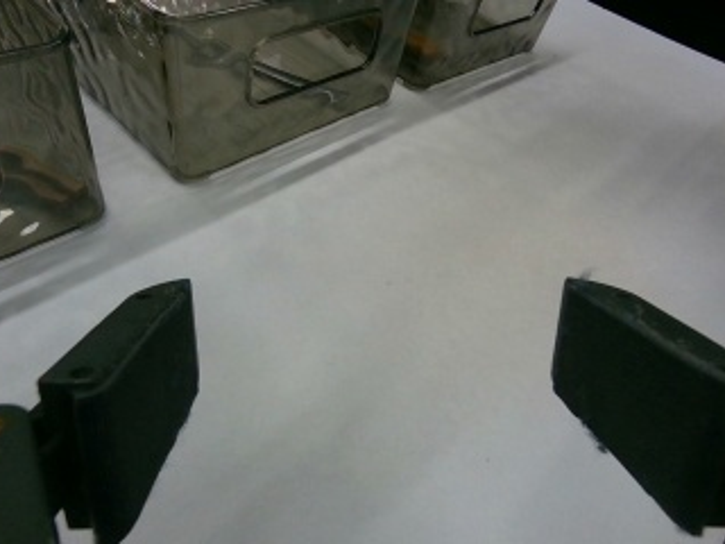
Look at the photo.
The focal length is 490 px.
less depth (pixel 640,207 vs pixel 200,191) = Pixel 200,191
pixel 266,162–pixel 168,116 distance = 5.6 centimetres
depth excess of pixel 168,116 over pixel 28,429 = 14.1 centimetres
range to pixel 266,162 = 24.5 centimetres
measured depth of pixel 619,23 = 49.3 centimetres
depth of pixel 461,241 = 23.7 centimetres
